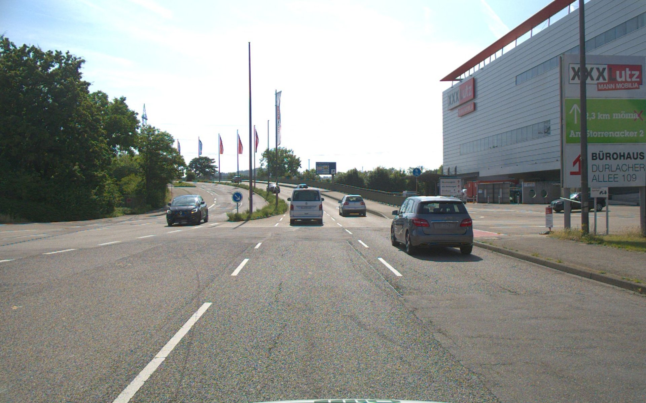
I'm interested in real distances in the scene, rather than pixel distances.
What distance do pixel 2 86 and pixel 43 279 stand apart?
40709 millimetres

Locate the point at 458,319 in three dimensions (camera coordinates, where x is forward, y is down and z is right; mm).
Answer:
(6617, 1413, 1581)

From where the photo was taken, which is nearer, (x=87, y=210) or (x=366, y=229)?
(x=366, y=229)

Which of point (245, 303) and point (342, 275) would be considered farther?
point (342, 275)

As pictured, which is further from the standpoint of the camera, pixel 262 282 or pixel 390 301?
pixel 262 282

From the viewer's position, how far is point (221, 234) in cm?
2076

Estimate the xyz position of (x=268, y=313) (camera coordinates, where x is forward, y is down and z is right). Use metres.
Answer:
(7.01, 1.42, -0.77)

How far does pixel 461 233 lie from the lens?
13.9 metres

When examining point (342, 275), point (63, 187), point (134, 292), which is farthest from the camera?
point (63, 187)

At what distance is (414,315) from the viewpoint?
699 cm

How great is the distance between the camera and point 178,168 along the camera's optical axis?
70.1 m

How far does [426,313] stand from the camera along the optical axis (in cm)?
707

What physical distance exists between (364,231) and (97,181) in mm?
33535

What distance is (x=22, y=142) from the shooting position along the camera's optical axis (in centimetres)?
4692

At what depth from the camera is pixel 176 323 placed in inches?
255

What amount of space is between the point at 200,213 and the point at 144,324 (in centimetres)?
2550

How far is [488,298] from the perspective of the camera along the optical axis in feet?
26.2

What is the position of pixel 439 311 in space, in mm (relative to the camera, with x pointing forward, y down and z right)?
(7072, 1412, 1443)

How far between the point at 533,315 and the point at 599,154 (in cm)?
1349

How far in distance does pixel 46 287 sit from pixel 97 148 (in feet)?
141

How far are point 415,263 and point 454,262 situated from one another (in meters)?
0.96

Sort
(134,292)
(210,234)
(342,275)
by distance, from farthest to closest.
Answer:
(210,234)
(342,275)
(134,292)

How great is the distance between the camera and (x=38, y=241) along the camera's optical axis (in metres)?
19.7
